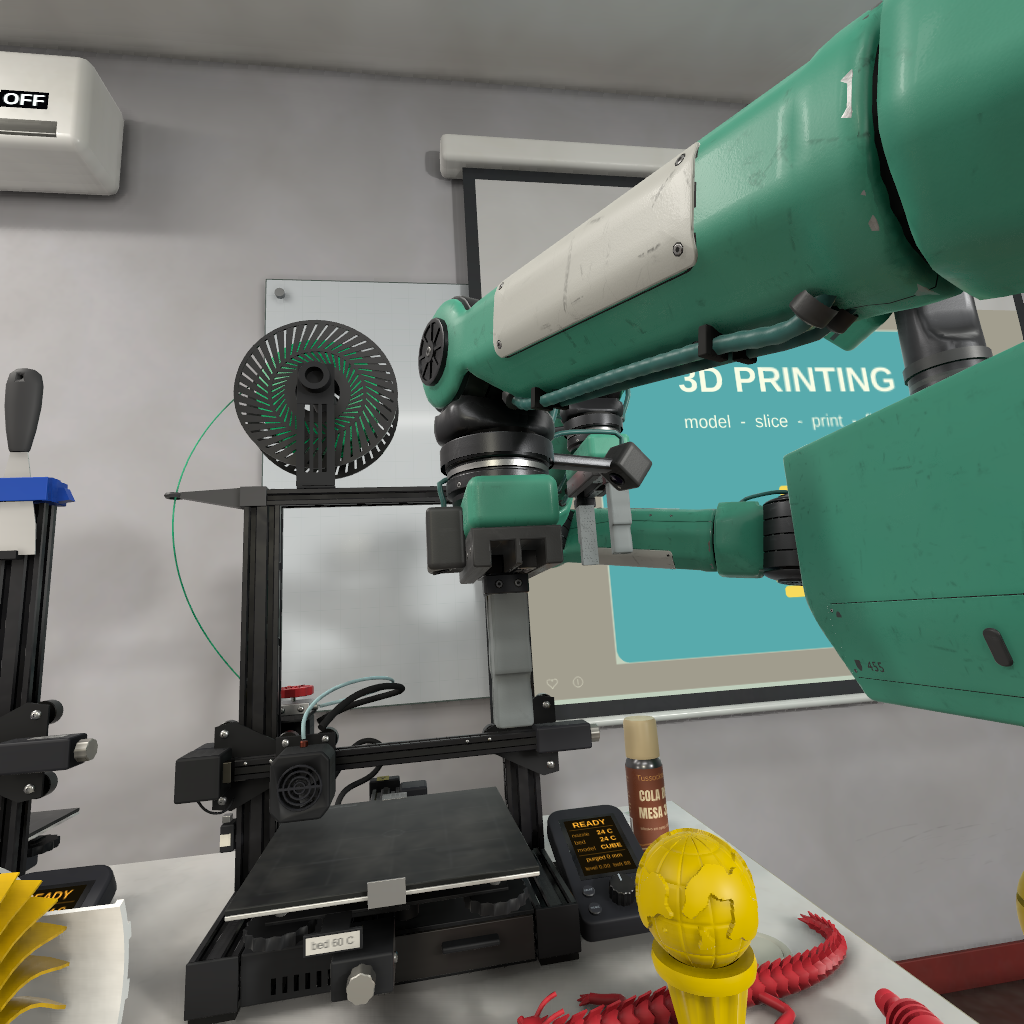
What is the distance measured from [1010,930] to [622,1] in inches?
112.83

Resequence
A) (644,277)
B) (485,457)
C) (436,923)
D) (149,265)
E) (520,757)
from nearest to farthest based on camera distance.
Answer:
(644,277), (485,457), (436,923), (520,757), (149,265)

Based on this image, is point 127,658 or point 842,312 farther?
point 127,658

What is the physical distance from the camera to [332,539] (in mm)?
1527

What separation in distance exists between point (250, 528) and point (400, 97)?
1.789 meters

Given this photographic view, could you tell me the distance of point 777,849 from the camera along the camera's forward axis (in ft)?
5.099

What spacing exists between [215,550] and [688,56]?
209.5 centimetres

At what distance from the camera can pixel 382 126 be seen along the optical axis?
1.809 meters

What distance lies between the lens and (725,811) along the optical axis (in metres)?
1.554

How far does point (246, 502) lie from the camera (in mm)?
664

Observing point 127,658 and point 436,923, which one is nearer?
point 436,923

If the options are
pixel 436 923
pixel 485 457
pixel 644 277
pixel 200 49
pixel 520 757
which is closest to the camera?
pixel 644 277

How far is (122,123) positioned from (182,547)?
4.128ft

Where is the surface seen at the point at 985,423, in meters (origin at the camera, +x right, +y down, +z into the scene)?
(0.385, -0.072, 0.466)

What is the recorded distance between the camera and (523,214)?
1749 millimetres

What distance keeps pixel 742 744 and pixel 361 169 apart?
2041 millimetres

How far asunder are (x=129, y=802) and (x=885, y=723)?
79.55 inches

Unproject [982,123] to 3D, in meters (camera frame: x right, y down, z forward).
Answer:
(0.095, -0.078, 0.116)

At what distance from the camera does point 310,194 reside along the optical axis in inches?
68.08

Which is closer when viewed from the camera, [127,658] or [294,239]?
[127,658]

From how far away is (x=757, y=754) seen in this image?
1596mm

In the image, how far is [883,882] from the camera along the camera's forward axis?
1.577m

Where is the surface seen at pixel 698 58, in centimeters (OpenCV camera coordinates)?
(60.4, -146.9, 185.5)
